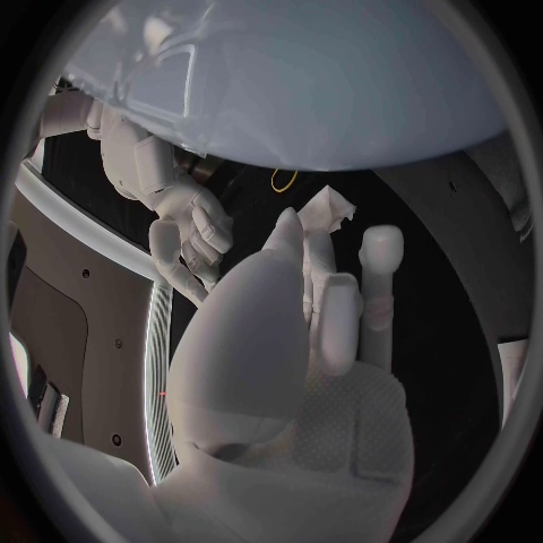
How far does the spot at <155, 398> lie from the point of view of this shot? 797 mm
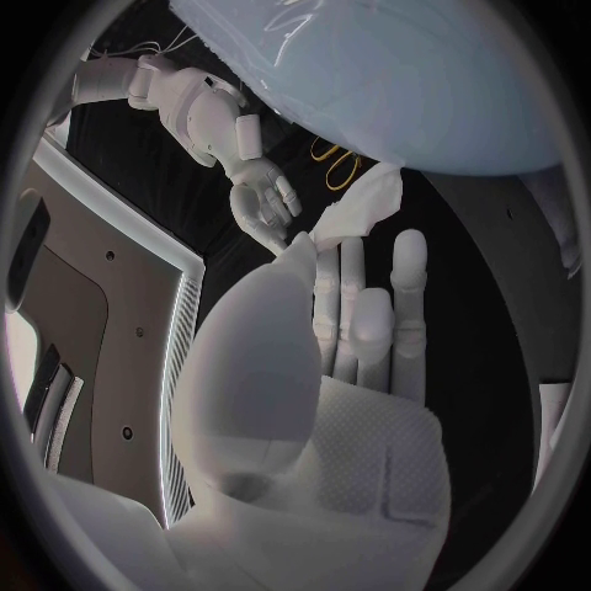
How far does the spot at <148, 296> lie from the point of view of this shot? 913 mm
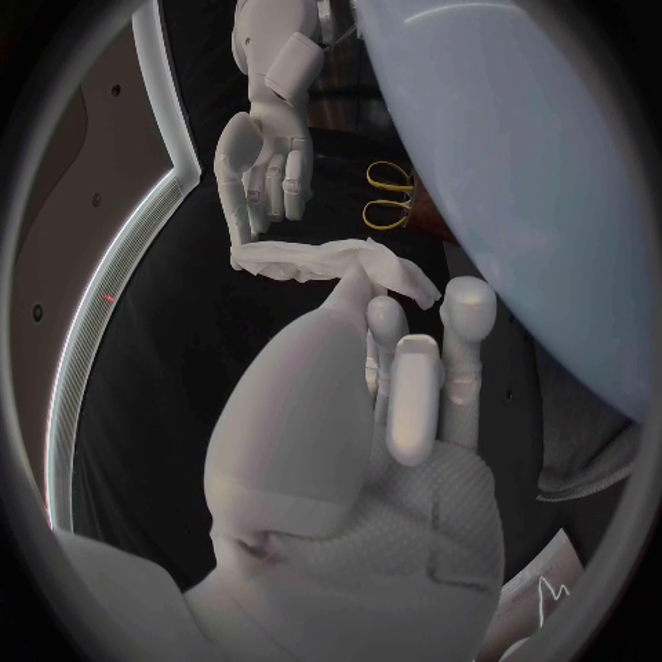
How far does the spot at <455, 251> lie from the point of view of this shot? 273 mm
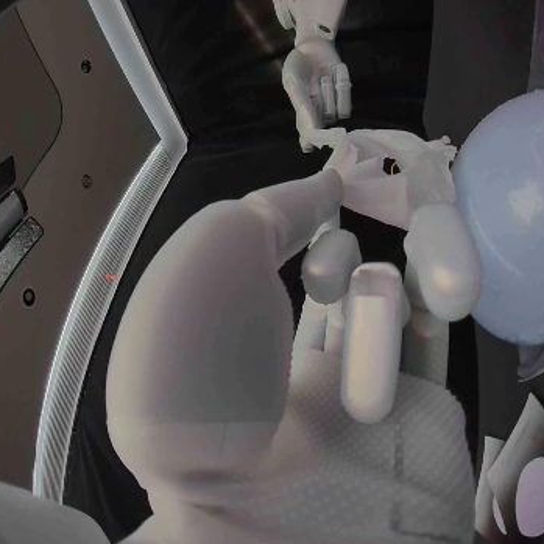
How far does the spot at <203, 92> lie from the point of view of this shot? 1045 mm
